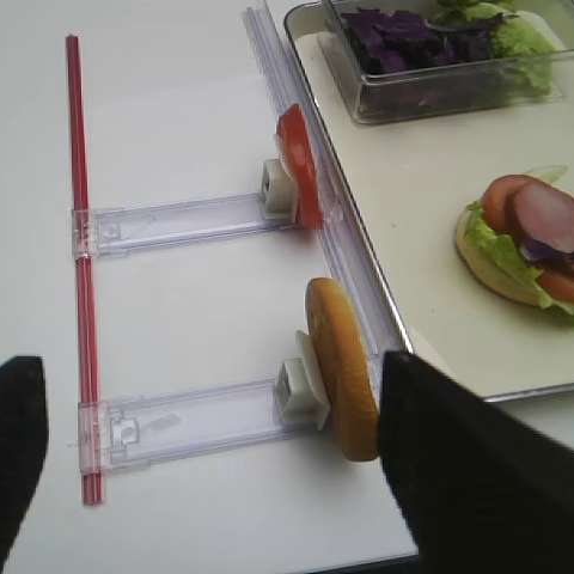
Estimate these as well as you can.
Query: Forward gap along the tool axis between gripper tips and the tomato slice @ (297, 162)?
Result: About 10.1 in.
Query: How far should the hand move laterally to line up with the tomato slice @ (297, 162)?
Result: 2.2 in to the right.
